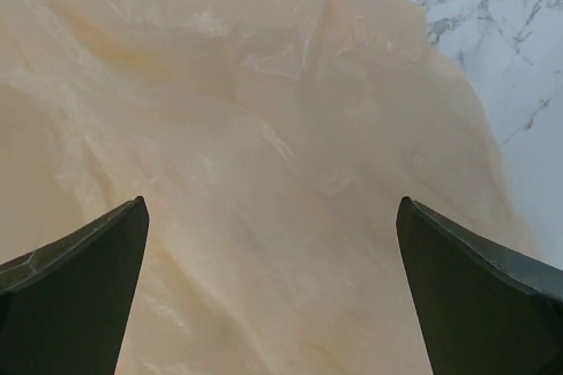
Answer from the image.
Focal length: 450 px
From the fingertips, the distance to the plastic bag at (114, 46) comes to 15 cm.
